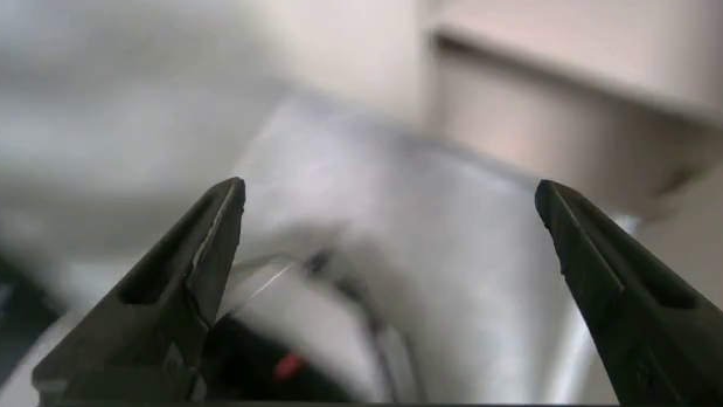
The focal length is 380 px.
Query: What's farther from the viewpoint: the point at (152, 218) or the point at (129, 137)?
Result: the point at (152, 218)
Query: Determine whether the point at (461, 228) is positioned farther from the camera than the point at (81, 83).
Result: yes
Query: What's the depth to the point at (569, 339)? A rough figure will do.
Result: 722 millimetres
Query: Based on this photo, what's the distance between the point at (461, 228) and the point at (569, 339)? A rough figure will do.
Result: 288 millimetres
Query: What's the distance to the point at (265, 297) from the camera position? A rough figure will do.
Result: 604 millimetres
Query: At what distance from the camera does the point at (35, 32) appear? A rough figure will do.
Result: 515 millimetres
